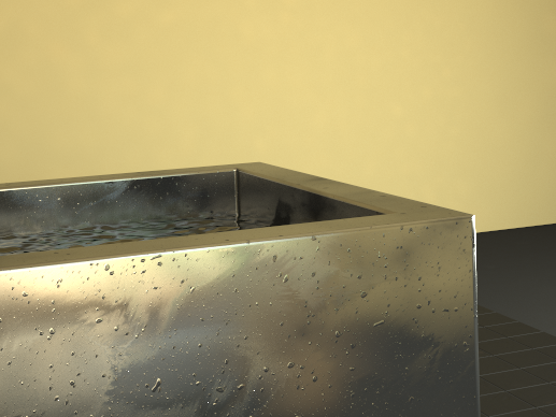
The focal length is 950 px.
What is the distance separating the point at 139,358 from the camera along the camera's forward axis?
135 cm

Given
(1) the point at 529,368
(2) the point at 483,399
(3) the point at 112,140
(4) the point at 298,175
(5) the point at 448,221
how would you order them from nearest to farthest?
1. (5) the point at 448,221
2. (4) the point at 298,175
3. (2) the point at 483,399
4. (1) the point at 529,368
5. (3) the point at 112,140

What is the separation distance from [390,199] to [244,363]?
0.47 m

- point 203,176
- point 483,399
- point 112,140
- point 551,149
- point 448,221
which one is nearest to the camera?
point 448,221

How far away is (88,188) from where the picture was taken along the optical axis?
227 centimetres

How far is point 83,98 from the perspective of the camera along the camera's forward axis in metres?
4.59

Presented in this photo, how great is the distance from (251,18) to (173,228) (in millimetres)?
2789

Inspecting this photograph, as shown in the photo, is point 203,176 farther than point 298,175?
Yes

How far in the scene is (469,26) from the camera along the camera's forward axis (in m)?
5.25

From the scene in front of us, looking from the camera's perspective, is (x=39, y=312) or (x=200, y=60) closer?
(x=39, y=312)

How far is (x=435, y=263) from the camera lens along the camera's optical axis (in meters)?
1.50

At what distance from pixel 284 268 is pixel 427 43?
157 inches

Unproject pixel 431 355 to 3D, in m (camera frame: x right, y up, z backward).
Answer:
(0.24, -0.23, -1.52)

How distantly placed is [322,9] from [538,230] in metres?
1.77

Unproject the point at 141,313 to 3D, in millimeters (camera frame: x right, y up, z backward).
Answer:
(-192, -147, -1348)

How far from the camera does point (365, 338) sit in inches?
57.9

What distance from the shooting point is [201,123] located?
4805 millimetres

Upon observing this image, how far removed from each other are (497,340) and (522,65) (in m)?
2.46

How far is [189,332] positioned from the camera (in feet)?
4.51

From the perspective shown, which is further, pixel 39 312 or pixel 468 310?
pixel 468 310

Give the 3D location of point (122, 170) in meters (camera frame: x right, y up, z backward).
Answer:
(-0.77, 0.19, -4.70)

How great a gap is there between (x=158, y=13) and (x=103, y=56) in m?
0.35

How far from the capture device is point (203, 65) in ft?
15.7
